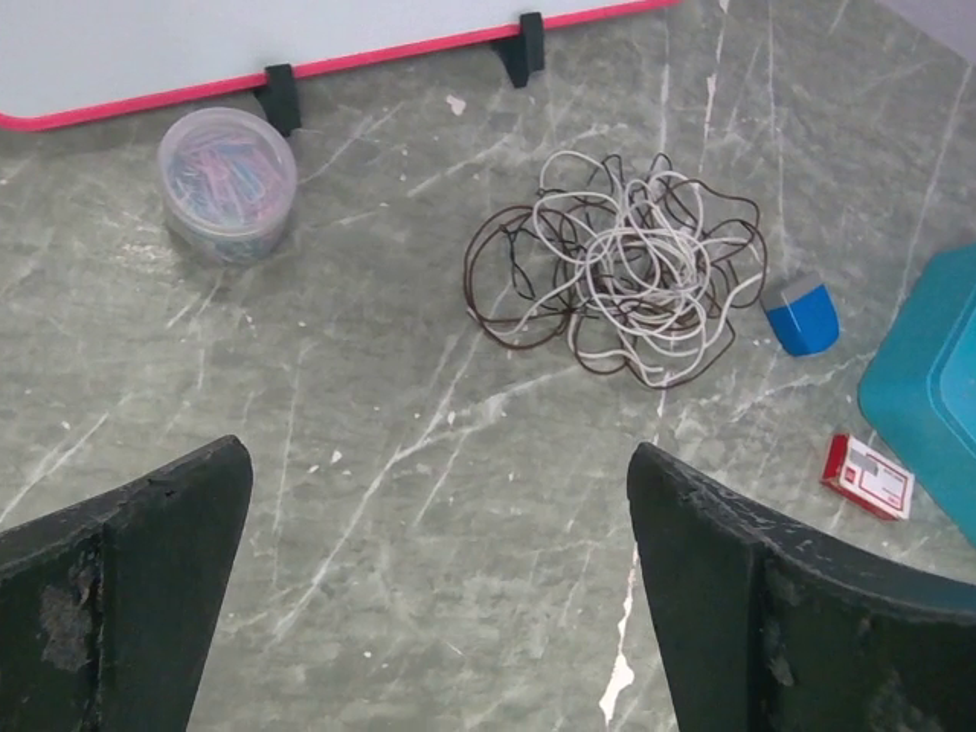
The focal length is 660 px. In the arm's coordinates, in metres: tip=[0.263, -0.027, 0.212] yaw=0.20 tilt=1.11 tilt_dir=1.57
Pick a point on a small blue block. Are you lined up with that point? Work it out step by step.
Small blue block: pixel (799, 304)
Spot straight below the gripper: (302, 471)
Gap right in the image ≈ 0.324 m
Gap up in the image ≈ 0.118 m
Image right, in the arm's axes = (cos(yaw), sin(yaw)) = (cos(0.20), sin(0.20)) = (0.980, 0.199)
Image up, in the arm's axes = (-sin(yaw), cos(yaw)) = (-0.199, 0.980)
Move = gap right × image right + gap up × image up = 0.324 × (0.980, 0.199) + 0.118 × (-0.199, 0.980) = (0.294, 0.180) m
Goal = tip + move = (0.263, -0.027) + (0.294, 0.180) = (0.557, 0.153) m
Length of the move = √(0.294² + 0.180²) = 0.345 m
Lined up (within 0.02 m)? 0.345 ≥ 0.02, so no
